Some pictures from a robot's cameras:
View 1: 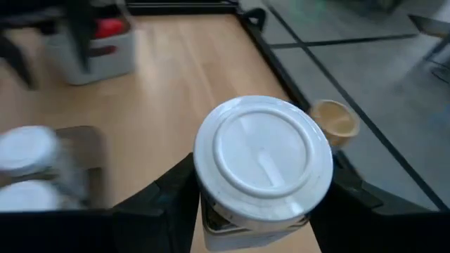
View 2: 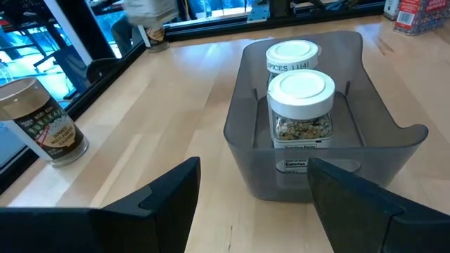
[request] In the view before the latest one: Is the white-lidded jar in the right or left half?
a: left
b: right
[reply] a
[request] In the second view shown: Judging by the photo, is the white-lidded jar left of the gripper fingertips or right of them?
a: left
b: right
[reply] b
